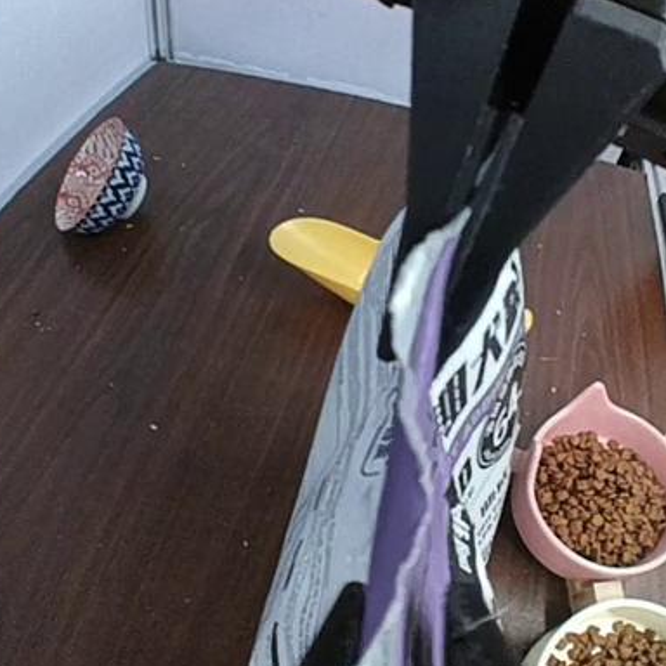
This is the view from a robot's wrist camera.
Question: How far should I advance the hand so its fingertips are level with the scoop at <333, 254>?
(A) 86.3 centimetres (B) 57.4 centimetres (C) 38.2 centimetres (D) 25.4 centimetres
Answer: C

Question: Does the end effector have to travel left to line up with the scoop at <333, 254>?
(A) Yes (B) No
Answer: A

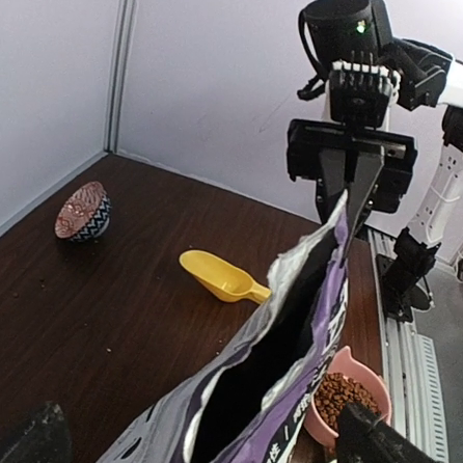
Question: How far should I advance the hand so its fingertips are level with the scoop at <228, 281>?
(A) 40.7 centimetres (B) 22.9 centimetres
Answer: A

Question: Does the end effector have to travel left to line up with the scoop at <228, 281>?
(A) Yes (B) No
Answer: B

